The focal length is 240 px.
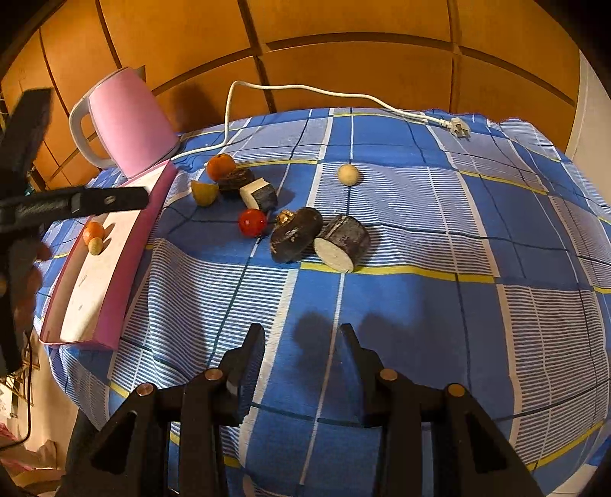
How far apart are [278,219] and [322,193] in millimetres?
78

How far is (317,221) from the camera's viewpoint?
0.543 feet

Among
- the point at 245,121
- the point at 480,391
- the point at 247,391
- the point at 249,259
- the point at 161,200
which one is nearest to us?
the point at 247,391

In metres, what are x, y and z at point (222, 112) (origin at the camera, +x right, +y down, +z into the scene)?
(-0.182, -0.359, 0.436)

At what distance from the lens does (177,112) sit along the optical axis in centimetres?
43.4

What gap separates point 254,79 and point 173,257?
418mm

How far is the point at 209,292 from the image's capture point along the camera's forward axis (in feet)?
0.602

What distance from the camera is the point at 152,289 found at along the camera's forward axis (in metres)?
0.161

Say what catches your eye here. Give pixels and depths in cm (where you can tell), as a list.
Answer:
- blue checked cloth (420, 306): 14.7 cm
- small tan ball (95, 246)

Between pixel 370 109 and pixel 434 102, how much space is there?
148mm

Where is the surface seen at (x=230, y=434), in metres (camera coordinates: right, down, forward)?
(-0.043, 0.101, 0.111)

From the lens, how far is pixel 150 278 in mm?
170

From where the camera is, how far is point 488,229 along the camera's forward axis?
0.171 metres

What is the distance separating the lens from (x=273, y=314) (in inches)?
6.41

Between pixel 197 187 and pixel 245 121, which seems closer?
pixel 197 187

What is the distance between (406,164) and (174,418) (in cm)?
30.7

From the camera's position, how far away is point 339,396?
0.399 ft

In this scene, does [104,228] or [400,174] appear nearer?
[400,174]
